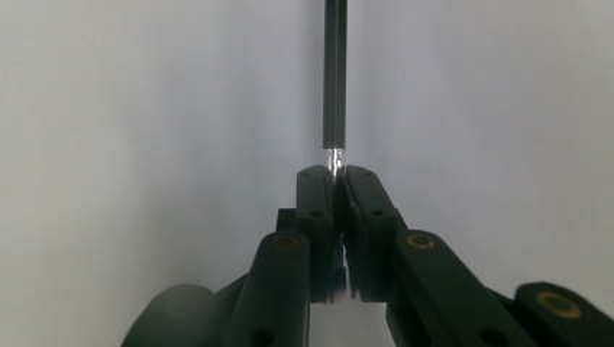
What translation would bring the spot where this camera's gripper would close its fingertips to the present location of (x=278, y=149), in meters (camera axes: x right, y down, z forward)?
(-0.020, -0.016, 0.017)

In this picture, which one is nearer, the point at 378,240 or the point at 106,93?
the point at 378,240

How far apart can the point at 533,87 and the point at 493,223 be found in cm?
5.8

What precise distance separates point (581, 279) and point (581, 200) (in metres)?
0.031

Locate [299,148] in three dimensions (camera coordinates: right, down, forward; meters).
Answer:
(-0.003, -0.010, 0.129)

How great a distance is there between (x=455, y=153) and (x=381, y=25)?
0.202ft

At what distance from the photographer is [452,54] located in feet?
0.425

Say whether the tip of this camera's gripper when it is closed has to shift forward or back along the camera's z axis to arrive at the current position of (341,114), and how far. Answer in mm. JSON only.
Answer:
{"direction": "back", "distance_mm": 23}

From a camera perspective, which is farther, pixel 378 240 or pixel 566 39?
pixel 566 39

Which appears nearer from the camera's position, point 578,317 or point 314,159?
point 578,317

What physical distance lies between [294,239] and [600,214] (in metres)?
0.132

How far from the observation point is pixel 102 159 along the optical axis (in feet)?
0.430

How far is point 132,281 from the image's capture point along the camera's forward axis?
0.128m

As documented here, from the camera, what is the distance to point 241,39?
0.132 metres

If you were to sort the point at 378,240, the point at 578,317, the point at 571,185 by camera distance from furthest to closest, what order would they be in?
the point at 571,185 > the point at 378,240 > the point at 578,317

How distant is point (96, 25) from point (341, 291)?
147 mm

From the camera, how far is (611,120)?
0.415 feet

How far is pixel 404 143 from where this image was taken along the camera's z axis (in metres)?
0.128

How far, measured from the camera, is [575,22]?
0.129m

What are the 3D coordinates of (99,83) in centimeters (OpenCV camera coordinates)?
(-8.8, -3.8, 13.3)

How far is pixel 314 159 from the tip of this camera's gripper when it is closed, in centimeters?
2.1

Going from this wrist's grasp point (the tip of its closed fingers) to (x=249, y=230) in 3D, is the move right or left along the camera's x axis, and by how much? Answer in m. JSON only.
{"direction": "left", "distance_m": 0.032}

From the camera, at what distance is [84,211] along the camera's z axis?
13.0cm

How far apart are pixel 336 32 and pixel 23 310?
0.162m

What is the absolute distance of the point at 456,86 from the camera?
129 mm

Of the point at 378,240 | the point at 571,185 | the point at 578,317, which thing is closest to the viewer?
the point at 578,317

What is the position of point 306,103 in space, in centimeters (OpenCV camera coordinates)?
(0.0, -2.9, 13.0)
